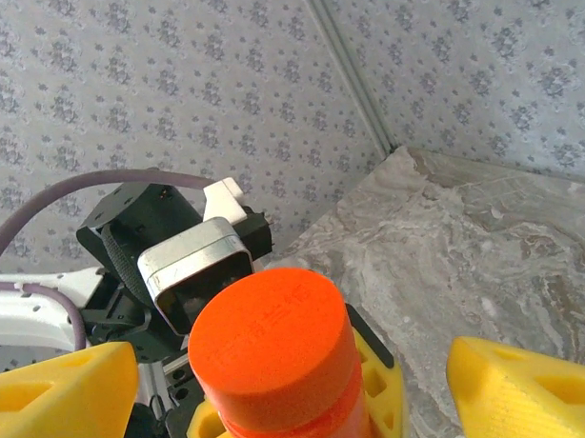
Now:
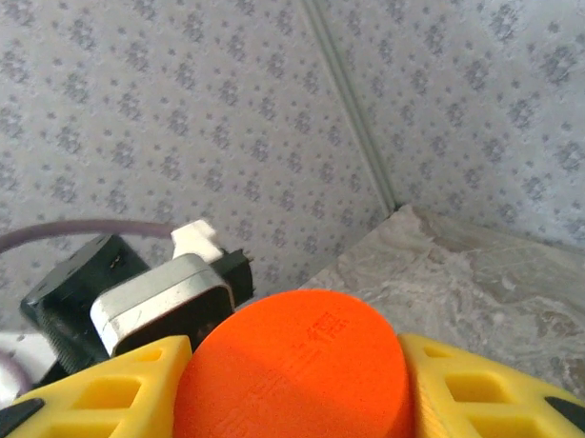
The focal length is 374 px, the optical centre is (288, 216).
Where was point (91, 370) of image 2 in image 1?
on the gripper
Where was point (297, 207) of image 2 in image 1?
[294, 156]
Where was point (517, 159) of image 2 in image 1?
[504, 89]
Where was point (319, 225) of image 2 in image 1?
[317, 172]
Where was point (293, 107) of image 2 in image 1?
[281, 55]
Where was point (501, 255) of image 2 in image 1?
[491, 187]
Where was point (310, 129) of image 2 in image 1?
[300, 78]
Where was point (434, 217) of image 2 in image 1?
[429, 155]
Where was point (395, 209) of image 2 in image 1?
[391, 150]
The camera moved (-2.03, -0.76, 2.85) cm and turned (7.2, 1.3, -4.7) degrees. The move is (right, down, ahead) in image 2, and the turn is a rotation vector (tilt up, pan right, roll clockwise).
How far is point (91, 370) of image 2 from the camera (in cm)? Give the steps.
Match in image 1: it moves with the camera, so can't triangulate
Depth ≈ 7.4 cm
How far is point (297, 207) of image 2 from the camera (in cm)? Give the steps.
Match in image 1: (294, 156)
Lens distortion: small
Corrected for the turn = (294, 156) rotated by (-7.2, -1.3, 4.7) degrees = (288, 204)
Parallax in x = 288 − 297 = -9 px, too small to triangulate
Depth ≈ 85.5 cm
